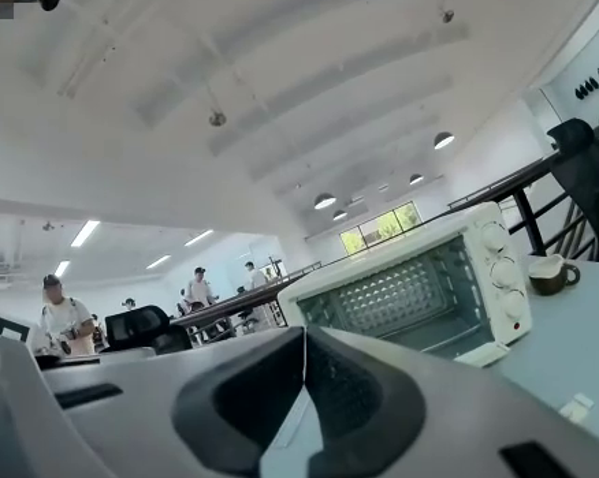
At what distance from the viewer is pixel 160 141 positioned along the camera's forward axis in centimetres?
252.2

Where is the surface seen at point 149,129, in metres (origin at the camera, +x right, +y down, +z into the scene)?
(-2.139, -1.527, 2.339)

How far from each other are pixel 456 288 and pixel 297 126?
13.128 feet

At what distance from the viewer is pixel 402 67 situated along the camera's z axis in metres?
2.808

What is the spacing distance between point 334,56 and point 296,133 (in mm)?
1628

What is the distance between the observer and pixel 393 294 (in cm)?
55.0

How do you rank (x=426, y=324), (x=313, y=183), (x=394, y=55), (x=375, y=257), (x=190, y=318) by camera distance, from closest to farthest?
(x=375, y=257), (x=426, y=324), (x=190, y=318), (x=394, y=55), (x=313, y=183)

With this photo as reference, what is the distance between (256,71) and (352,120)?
2.312 meters

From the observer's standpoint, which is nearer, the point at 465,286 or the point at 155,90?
the point at 465,286

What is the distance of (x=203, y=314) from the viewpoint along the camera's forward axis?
1273 mm

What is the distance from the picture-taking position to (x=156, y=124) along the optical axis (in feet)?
7.753

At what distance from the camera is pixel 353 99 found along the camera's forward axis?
131.80 inches

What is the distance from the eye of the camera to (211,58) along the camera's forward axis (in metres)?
1.825

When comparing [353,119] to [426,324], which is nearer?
[426,324]

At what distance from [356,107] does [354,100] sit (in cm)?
17.9

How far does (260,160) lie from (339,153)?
1908 mm

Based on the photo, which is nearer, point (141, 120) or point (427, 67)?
point (141, 120)

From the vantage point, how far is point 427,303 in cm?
51.7

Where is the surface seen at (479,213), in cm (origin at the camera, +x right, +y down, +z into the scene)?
(29.6, -3.8, 27.3)

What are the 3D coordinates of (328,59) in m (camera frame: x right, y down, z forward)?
(0.429, -2.706, 2.464)

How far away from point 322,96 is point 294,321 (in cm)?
385.9

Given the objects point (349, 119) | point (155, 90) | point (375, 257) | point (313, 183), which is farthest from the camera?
point (313, 183)

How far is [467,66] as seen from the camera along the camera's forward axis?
2726 mm
